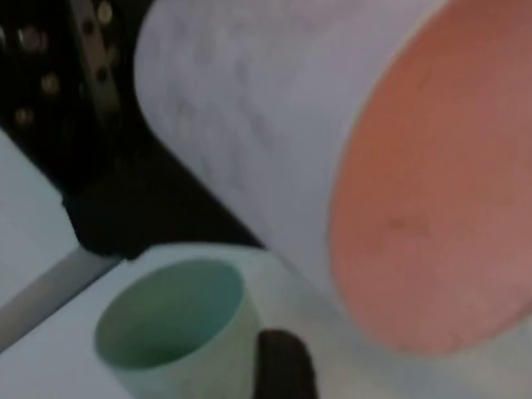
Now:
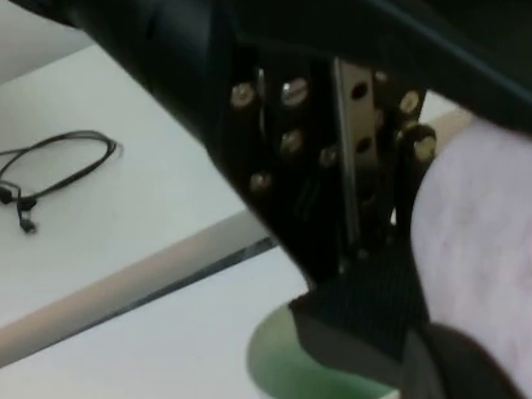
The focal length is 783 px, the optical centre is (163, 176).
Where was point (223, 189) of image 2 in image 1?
[56, 232]
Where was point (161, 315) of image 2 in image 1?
[20, 356]
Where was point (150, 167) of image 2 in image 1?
out of view
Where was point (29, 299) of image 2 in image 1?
out of view
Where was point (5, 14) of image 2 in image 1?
out of view
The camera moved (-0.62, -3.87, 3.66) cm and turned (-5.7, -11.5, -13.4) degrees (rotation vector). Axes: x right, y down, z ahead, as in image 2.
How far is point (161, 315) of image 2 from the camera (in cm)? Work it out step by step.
Match in image 1: (20, 356)
Lens distortion: small
Without the rotation = (20, 356) rotated by (5.7, 11.5, 13.4) degrees = (151, 255)
Disparity in y = 255 - 315 = -60 px
Pixels from centre = 255 - 176 = 79 px
Depth = (focal length * move down - pixels from centre * move ahead) / disparity = (783 * (-3.87) - 79 * 3.66) / (-60) = (-3030.21 - 289.14) / (-60) = -3319.35 / (-60) = 55.3 cm
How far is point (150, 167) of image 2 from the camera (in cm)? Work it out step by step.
Match in image 1: out of view, so can't triangulate
Depth by eye ~ 75.4 cm
